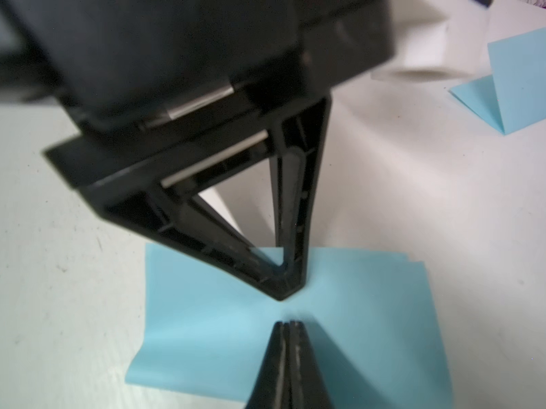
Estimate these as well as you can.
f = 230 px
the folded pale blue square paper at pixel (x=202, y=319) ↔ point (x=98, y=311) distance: 0.049 metres
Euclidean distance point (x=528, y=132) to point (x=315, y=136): 0.204 metres
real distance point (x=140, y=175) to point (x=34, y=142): 0.185 metres
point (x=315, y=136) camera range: 0.067 metres
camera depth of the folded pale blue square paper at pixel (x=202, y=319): 0.106 metres
